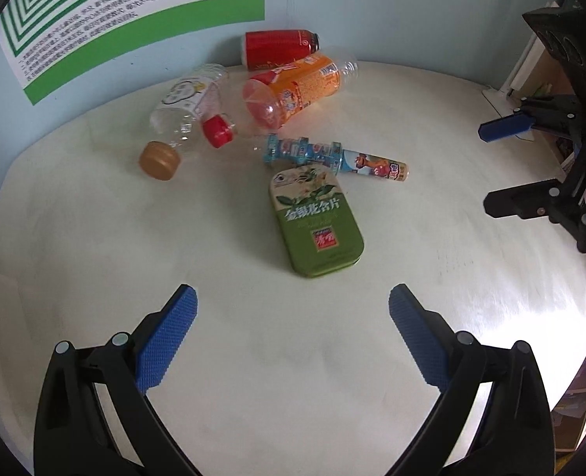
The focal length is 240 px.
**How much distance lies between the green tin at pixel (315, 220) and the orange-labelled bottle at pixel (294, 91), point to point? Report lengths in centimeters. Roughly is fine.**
15

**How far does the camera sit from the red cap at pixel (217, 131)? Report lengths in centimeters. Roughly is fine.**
21

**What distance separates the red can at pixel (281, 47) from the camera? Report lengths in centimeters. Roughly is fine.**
26

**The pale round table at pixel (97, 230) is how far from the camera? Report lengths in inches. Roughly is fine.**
8

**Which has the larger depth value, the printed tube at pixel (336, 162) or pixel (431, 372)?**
printed tube at pixel (336, 162)

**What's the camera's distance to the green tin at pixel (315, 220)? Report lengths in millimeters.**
198

